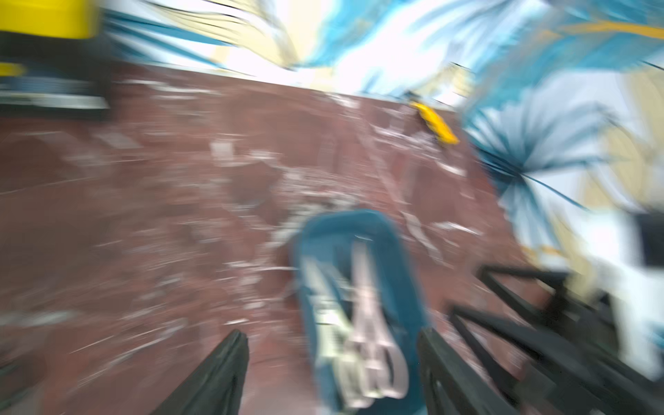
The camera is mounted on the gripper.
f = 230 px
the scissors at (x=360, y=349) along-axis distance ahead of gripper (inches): 5.1
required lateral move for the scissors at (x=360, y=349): right
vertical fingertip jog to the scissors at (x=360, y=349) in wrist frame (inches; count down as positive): +8.1
